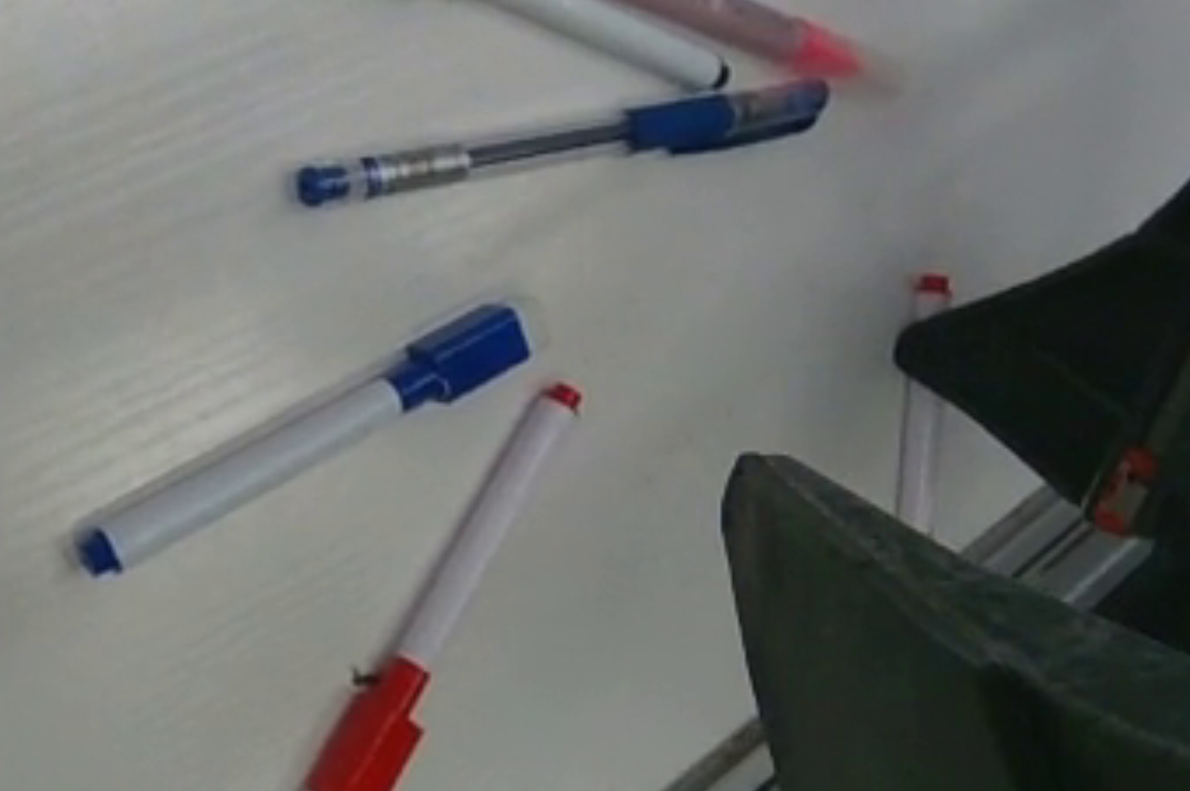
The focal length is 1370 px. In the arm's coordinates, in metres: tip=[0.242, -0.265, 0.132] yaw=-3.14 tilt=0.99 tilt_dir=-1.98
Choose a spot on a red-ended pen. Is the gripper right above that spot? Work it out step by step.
Red-ended pen: pixel (376, 736)
Going straight down, the gripper lands at: (36, 408)
Offset right in the picture ≈ 0.068 m
Offset up in the picture ≈ -0.071 m
Picture right, in the arm's axes = (cos(yaw), sin(yaw)) = (cos(-3.14), sin(-3.14)) = (-1.000, -0.002)
Picture up, in the arm's axes = (-sin(yaw), cos(yaw)) = (0.002, -1.000)
Move = offset right · picture right + offset up · picture up = 0.068 · (-1.000, -0.002) + (-0.071) · (0.002, -1.000) = (-0.068, 0.071) m
Goal = tip + move = (0.242, -0.265) + (-0.068, 0.071) = (0.174, -0.194) m
Distance to move = √((-0.068)² + 0.071²) = 0.098 m
Lined up (within 0.02 m)? 0.098 ≥ 0.02, so no
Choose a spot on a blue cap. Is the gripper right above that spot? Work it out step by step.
Blue cap: pixel (470, 351)
Going straight down, the gripper lands at: (36, 408)
Offset right in the picture ≈ 0.090 m
Offset up in the picture ≈ 0.009 m
Picture right, in the arm's axes = (cos(yaw), sin(yaw)) = (cos(-3.14), sin(-3.14)) = (-1.000, -0.002)
Picture up, in the arm's axes = (-sin(yaw), cos(yaw)) = (0.002, -1.000)
Move = offset right · picture right + offset up · picture up = 0.090 · (-1.000, -0.002) + 0.009 · (0.002, -1.000) = (-0.090, -0.009) m
Goal = tip + move = (0.242, -0.265) + (-0.090, -0.009) = (0.152, -0.274) m
Distance to move = √((-0.090)² + (-0.009)²) = 0.090 m
Lined up (within 0.02 m)? 0.090 ≥ 0.02, so no
